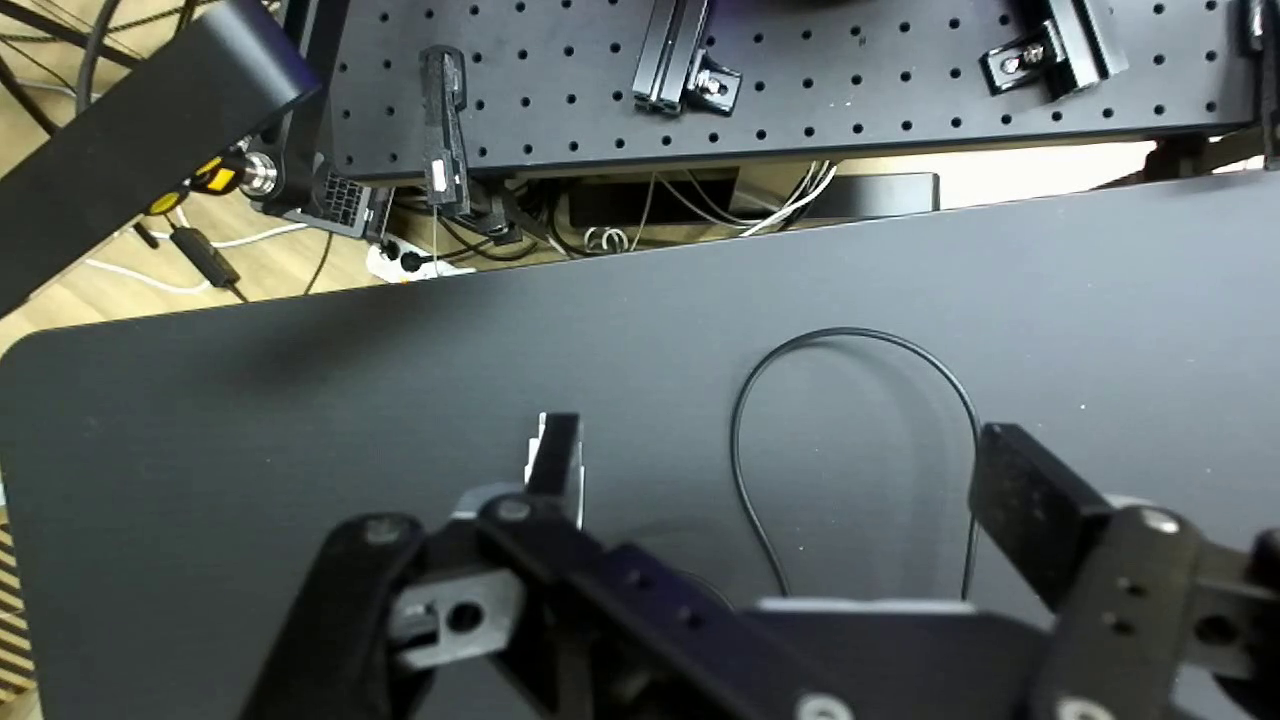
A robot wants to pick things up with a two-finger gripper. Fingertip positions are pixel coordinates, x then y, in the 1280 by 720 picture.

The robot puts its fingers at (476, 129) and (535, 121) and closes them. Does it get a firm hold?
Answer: No

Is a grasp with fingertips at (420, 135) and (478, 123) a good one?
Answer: Yes

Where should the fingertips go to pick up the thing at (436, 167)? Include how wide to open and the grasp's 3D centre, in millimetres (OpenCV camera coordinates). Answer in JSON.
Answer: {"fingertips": [[421, 137], [479, 131]], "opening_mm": 39, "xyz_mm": [-126, -149, 477]}

